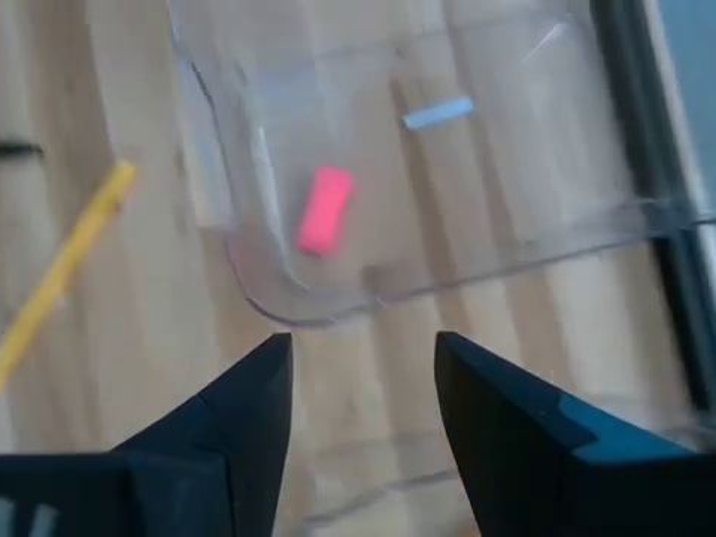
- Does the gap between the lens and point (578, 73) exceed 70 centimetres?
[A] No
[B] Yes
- A
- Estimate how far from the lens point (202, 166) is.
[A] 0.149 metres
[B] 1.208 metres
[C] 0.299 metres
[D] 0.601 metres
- C
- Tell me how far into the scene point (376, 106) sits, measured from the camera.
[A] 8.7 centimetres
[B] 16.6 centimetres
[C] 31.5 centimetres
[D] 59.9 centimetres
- C
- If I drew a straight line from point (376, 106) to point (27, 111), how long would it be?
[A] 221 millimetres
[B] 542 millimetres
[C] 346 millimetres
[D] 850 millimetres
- A
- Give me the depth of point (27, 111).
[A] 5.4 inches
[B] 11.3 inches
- B
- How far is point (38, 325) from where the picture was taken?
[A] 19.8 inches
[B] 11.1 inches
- B
